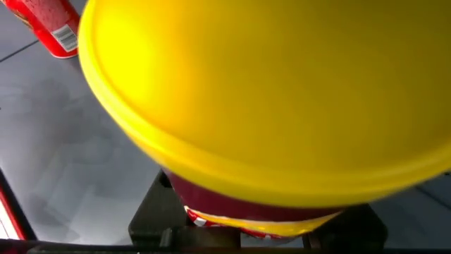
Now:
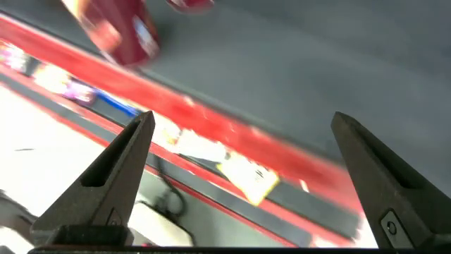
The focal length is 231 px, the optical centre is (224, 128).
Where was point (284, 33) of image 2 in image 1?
out of view
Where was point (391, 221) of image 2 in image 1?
on the gripper
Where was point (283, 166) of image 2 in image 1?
out of view
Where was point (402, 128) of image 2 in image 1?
out of view
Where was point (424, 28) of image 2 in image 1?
out of view
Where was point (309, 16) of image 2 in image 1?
out of view
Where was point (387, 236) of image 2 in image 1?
on the gripper
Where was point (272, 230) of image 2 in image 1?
out of view
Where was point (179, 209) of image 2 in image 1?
out of view
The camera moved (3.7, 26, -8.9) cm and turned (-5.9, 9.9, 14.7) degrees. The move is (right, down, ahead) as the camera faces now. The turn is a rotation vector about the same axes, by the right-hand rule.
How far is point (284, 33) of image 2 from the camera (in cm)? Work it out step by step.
Match in image 1: out of view, so can't triangulate
Depth ≈ 26.8 cm
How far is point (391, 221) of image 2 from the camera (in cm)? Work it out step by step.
Match in image 1: it moves with the camera, so can't triangulate
Depth ≈ 7.7 cm
